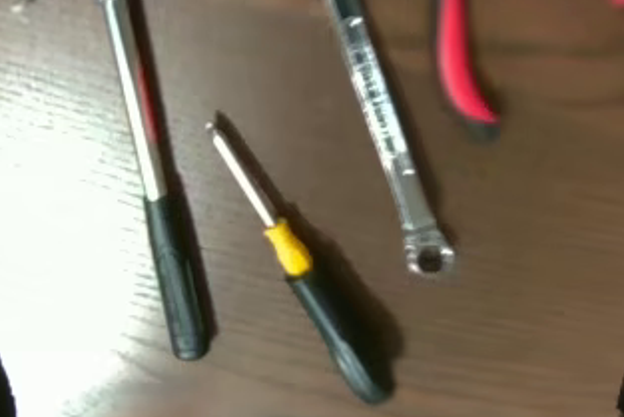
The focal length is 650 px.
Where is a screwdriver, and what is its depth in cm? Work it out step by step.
Position in the image: (337, 324)
Edge pixels: (217, 119), (382, 399)
Size in the image = sqrt((382 - 217)^2 + (399 - 119)^2) = 325 px
Real size ≈ 14.5 cm
Distance = focal length * real size / size in the image = 650 * 14.5 / 325 = 29.0 cm
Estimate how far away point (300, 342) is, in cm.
30.1
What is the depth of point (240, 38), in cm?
25.0
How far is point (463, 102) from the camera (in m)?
0.25
